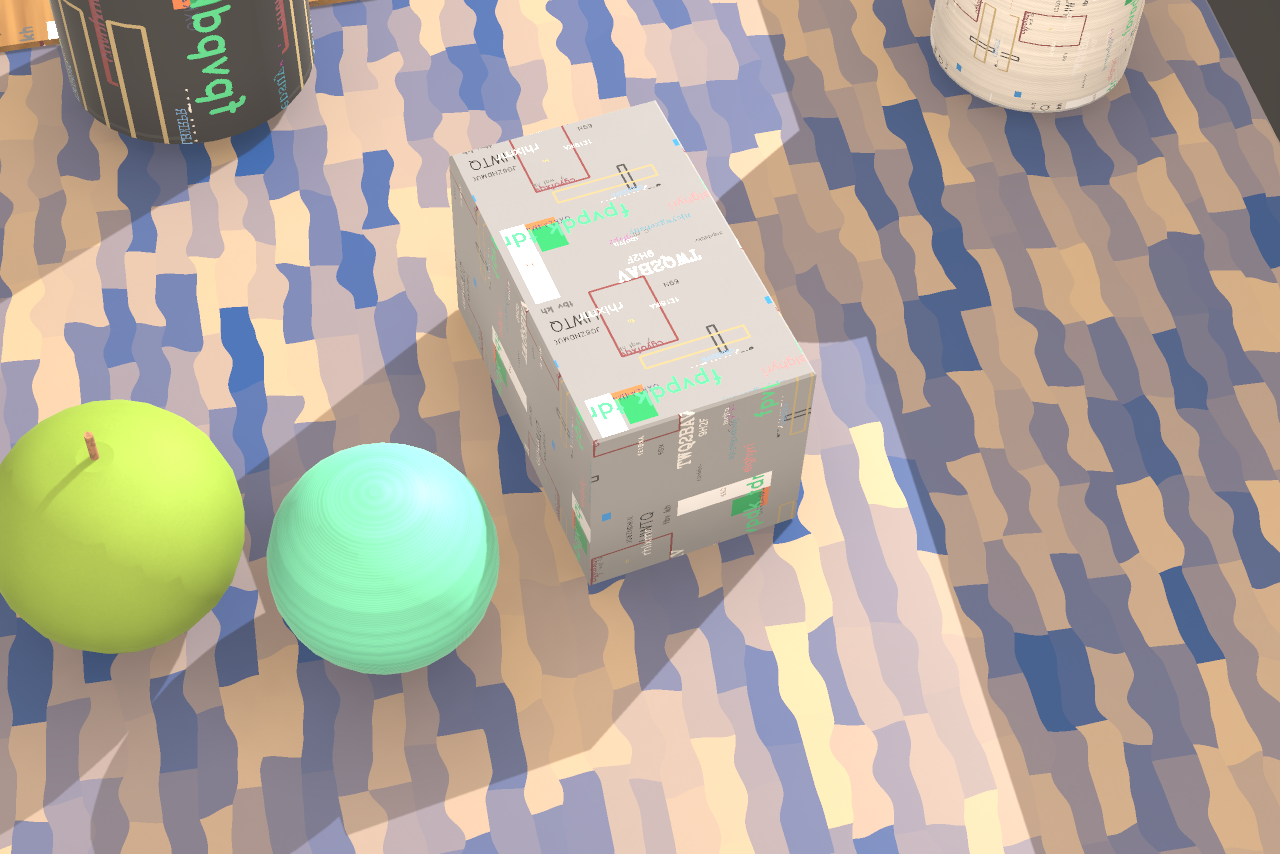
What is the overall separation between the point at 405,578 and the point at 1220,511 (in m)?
0.265

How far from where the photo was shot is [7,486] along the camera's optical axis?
1.953 feet

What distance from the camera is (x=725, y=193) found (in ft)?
2.470

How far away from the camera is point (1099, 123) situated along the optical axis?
779 millimetres

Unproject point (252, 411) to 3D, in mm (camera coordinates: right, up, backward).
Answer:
(-125, 5, -689)

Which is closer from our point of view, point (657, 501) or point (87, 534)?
point (87, 534)

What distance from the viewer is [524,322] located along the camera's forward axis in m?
0.628

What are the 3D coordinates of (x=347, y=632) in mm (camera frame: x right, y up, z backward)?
(-81, -57, -589)

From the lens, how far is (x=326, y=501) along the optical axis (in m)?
0.591

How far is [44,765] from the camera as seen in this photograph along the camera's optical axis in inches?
24.02

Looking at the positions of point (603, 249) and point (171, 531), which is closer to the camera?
point (171, 531)

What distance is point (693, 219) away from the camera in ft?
2.117

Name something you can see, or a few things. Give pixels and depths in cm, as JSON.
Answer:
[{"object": "box", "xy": [629, 340], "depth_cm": 61.6}]

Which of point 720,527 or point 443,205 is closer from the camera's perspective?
point 720,527

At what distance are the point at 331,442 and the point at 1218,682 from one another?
0.284 metres

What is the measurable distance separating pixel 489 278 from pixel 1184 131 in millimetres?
281

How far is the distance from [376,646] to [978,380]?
0.754ft

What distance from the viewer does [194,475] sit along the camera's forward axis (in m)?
0.600
